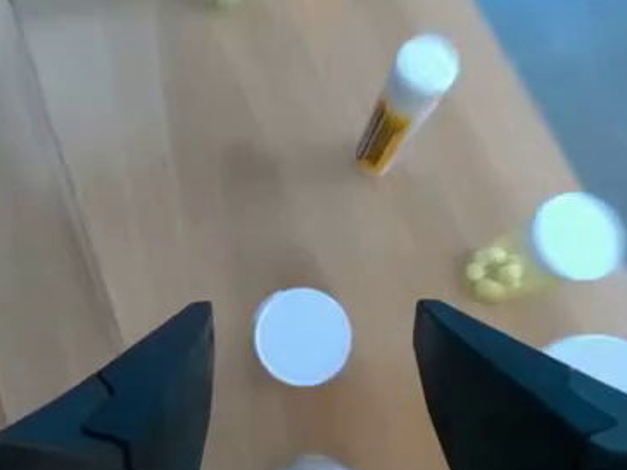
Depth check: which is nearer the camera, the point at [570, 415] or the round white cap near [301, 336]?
point at [570, 415]
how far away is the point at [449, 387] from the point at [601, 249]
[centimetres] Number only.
10.0
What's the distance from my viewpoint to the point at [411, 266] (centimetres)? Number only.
22.4
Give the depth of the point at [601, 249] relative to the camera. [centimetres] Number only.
16.9
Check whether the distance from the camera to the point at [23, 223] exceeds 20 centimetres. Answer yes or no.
yes
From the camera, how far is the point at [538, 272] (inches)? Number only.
6.9
